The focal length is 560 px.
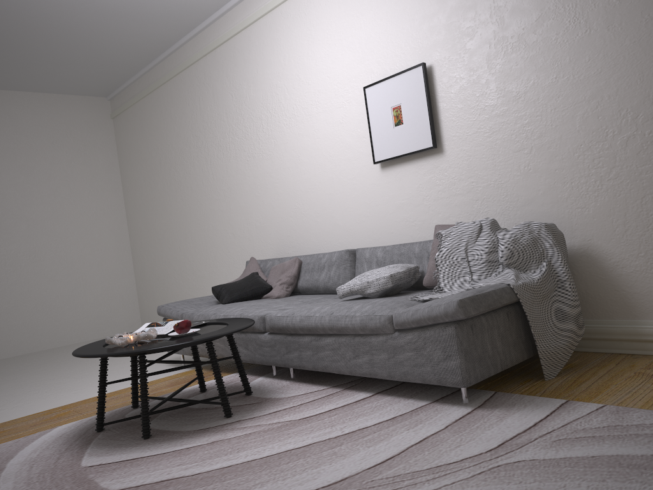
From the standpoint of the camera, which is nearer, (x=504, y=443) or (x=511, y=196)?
(x=504, y=443)

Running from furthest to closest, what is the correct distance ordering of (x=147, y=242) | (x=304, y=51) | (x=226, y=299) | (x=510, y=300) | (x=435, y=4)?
1. (x=147, y=242)
2. (x=304, y=51)
3. (x=226, y=299)
4. (x=435, y=4)
5. (x=510, y=300)

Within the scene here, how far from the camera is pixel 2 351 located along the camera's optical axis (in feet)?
21.8

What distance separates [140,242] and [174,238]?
995 millimetres

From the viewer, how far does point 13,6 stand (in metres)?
4.87

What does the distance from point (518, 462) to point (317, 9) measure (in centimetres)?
383

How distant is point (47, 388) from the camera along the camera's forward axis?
442 cm

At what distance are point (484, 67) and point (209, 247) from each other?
3768 mm

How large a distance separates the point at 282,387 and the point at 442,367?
1165mm

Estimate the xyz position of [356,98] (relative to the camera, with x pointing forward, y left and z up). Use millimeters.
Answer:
(4332, -58, 1127)

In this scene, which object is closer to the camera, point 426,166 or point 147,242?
point 426,166

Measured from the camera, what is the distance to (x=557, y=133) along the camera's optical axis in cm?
321

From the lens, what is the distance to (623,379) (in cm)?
261

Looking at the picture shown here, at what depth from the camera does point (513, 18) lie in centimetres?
333

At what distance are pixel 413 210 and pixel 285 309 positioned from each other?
1.16 m

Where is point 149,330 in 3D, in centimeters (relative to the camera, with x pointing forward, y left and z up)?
(304, 107, -45)

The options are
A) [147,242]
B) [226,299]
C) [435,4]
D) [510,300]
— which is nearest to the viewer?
[510,300]

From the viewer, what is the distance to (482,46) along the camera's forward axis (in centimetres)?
350

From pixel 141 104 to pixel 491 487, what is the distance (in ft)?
21.8

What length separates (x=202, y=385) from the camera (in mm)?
3440

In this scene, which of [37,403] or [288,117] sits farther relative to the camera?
[288,117]

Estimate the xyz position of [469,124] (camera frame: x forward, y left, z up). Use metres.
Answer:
(3.63, -0.77, 0.78)

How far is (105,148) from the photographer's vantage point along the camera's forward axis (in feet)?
25.1
